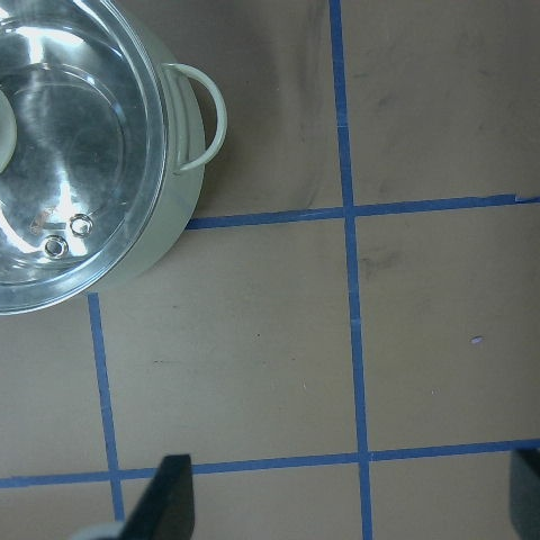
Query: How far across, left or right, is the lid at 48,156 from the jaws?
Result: 19.4 centimetres to the left or so.
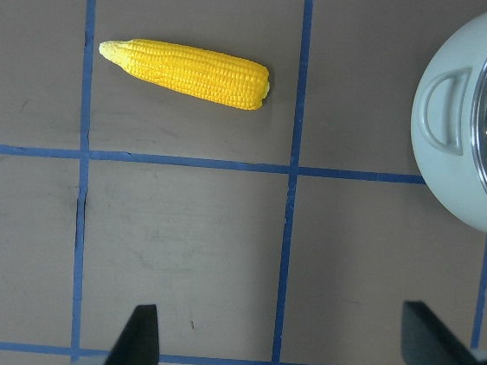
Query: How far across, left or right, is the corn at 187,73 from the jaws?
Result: 7.1 centimetres to the left or so.
